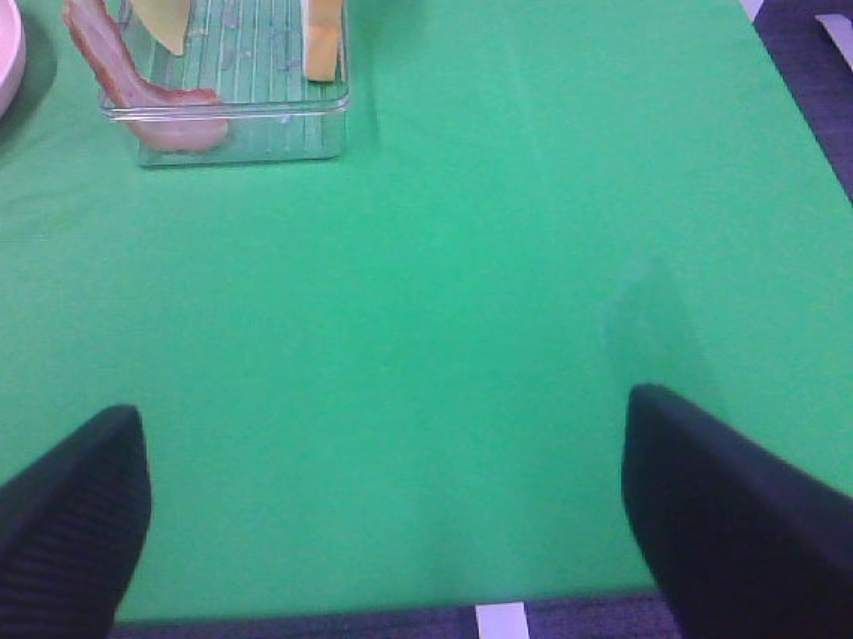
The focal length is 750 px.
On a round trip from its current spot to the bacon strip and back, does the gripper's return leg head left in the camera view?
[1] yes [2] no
[2]
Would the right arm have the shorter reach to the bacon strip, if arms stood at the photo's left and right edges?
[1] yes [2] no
[2]
